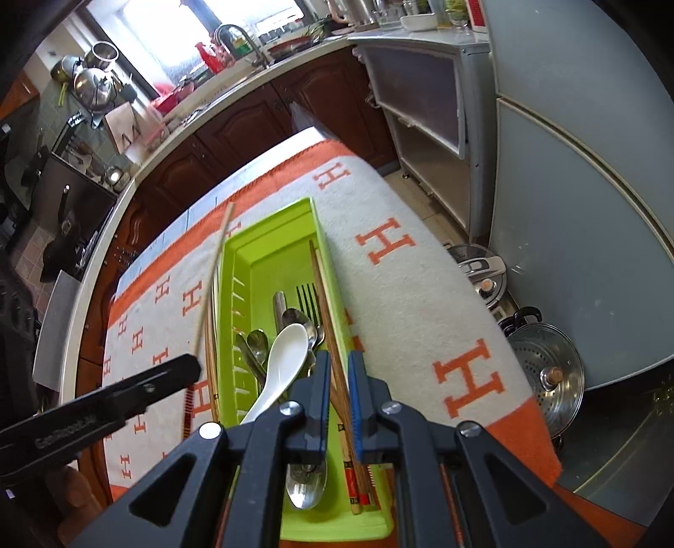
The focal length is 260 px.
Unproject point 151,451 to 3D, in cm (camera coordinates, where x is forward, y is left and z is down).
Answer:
(23.9, 26.5, 22.8)

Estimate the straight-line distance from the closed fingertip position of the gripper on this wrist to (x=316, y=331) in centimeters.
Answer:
9.2

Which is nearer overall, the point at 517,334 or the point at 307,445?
the point at 307,445

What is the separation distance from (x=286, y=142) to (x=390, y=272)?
15.81 inches

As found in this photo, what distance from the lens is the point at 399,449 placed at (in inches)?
2.49

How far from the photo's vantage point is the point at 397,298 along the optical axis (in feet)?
0.715

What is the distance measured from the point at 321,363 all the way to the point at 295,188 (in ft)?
1.017

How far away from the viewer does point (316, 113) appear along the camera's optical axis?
2.902 ft

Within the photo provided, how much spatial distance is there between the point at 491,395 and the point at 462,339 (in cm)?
5.0

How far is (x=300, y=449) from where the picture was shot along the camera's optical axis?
0.214 ft

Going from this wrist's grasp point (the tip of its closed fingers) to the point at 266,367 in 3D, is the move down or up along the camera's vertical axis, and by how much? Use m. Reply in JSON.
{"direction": "down", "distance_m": 0.035}

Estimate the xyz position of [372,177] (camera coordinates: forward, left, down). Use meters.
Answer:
(0.313, -0.045, -0.148)

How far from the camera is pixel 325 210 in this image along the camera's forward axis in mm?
303

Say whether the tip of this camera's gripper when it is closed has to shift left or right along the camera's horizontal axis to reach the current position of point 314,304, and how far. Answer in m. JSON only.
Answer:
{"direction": "left", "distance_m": 0.023}

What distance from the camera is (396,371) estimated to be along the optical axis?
19.0 cm

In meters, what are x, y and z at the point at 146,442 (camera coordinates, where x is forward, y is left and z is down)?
(0.250, 0.281, 0.223)

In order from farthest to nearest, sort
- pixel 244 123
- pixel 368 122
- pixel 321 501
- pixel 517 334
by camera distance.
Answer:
pixel 368 122 → pixel 244 123 → pixel 517 334 → pixel 321 501

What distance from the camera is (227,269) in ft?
0.867

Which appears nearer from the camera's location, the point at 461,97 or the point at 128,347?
the point at 128,347

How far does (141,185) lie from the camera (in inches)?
32.50

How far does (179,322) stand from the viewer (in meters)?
0.323

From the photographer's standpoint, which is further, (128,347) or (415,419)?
(128,347)

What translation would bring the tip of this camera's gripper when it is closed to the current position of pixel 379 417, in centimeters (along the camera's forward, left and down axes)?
(-5.2, -1.2, 0.5)

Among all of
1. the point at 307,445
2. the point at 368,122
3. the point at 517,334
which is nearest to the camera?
the point at 307,445

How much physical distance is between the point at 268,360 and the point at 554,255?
57.8 centimetres

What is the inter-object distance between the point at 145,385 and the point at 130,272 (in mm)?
641

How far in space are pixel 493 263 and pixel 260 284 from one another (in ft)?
2.338
